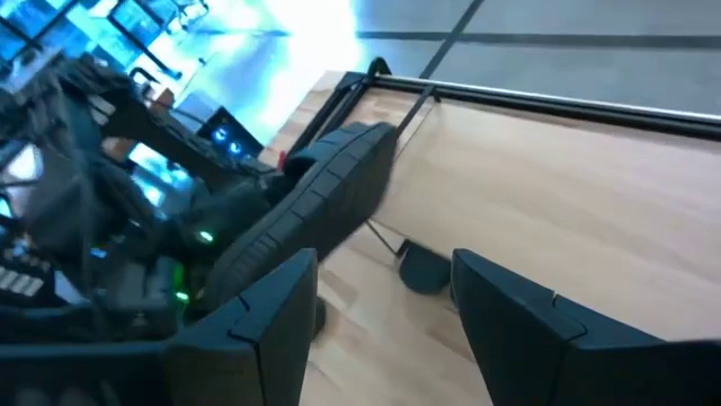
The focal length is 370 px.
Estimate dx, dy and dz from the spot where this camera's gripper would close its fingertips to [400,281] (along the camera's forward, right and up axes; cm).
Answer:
(46.7, 5.5, -10.4)

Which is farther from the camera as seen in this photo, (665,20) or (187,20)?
(187,20)

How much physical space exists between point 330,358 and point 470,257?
20.49 inches

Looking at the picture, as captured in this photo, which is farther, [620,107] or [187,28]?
[187,28]

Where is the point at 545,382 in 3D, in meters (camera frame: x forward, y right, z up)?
(0.064, 0.033, -0.031)

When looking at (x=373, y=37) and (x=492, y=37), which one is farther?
(x=373, y=37)

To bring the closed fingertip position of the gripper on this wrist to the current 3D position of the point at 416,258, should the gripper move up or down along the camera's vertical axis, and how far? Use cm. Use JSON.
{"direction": "down", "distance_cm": 6.6}

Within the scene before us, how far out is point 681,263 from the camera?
42.5 centimetres

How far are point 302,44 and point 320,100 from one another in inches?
98.29

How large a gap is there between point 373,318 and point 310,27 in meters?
3.19

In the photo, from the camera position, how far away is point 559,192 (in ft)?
1.75

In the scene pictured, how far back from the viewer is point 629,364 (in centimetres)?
4.6

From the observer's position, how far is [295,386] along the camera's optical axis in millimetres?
83

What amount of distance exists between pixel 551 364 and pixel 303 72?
3038mm

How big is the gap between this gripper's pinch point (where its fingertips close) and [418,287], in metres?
0.44

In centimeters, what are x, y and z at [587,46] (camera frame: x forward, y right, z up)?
(173.6, 108.7, 73.8)

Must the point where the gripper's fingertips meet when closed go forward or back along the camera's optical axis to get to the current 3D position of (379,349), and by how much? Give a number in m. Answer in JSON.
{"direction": "forward", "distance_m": 0.427}

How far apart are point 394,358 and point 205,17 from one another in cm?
466.9

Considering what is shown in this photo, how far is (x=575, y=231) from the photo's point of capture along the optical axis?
1.629ft

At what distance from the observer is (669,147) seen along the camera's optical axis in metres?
0.49

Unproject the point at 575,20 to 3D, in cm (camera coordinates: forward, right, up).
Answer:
(185.7, 110.0, 92.0)

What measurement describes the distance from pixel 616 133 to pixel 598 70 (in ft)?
4.61

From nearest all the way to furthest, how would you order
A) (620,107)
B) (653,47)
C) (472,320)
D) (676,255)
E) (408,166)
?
1. (472,320)
2. (676,255)
3. (620,107)
4. (408,166)
5. (653,47)

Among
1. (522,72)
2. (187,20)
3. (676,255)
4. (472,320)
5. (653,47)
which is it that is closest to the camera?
(472,320)

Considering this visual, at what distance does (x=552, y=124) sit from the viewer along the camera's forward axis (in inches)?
23.42

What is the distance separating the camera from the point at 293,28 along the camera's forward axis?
336.6cm

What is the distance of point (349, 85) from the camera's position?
88.1 centimetres
